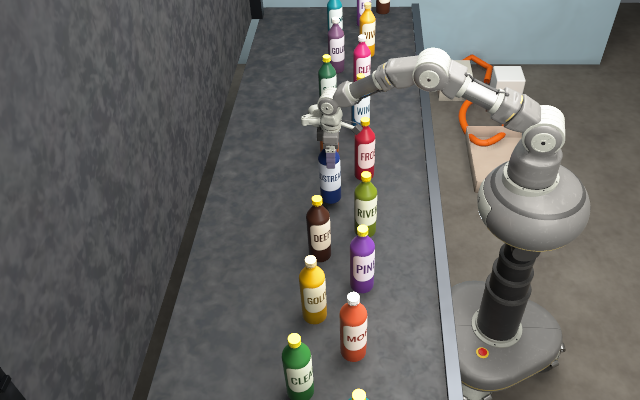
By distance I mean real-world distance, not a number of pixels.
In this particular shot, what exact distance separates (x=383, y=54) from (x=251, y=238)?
1.30 meters

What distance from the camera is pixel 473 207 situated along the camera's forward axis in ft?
10.54

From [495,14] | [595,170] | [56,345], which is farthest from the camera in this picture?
[495,14]

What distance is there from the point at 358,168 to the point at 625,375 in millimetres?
1449

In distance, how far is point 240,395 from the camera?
161.3 centimetres

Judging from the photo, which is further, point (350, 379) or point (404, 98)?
point (404, 98)

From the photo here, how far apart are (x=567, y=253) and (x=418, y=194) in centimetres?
122.6

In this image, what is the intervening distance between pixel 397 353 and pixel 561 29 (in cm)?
315.9

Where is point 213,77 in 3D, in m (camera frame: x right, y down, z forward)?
(-0.434, -0.499, 2.408)

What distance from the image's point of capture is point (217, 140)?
3726 millimetres

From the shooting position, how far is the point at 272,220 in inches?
82.15

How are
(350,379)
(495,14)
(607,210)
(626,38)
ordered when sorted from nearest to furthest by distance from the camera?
(350,379), (607,210), (495,14), (626,38)

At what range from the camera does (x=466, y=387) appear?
229.6cm

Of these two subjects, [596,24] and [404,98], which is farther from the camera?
[596,24]

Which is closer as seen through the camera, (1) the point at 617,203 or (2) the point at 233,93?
(1) the point at 617,203

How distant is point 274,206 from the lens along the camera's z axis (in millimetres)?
2137

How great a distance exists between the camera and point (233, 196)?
7.162 ft

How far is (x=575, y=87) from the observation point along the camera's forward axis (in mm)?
3988

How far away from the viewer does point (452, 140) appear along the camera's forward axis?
363.4cm

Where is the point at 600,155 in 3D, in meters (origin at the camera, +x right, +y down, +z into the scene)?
(1.651, -0.262, 3.479)

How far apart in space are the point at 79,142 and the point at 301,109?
4.493ft

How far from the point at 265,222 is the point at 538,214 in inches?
35.53

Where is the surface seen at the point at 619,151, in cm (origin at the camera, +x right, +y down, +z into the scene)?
(177.2, -28.7, 349.9)
